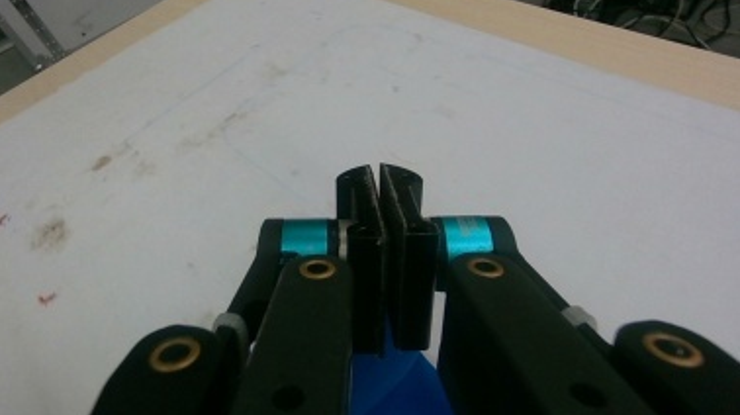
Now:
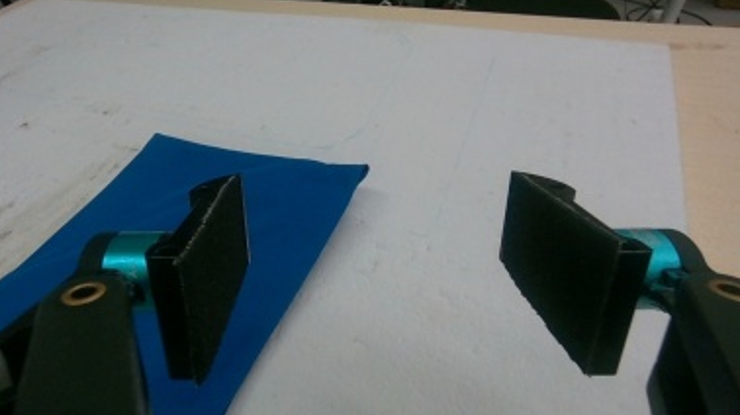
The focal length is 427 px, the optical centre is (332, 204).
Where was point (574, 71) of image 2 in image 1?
out of view
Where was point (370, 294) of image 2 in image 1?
out of view
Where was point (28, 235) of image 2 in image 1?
out of view
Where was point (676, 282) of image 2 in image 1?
on the gripper
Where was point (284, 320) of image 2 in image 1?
out of view
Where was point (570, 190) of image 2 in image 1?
on the gripper
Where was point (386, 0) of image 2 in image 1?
out of view
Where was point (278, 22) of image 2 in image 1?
[682, 118]
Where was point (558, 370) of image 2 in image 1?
out of view
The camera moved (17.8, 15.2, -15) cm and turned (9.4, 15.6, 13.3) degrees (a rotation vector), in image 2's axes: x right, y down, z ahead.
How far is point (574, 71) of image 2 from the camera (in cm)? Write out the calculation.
In image 1: out of view, so can't triangulate
Depth ≈ 32.6 cm
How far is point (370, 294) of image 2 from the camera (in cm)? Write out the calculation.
In image 1: out of view, so can't triangulate
Depth ≈ 21.5 cm
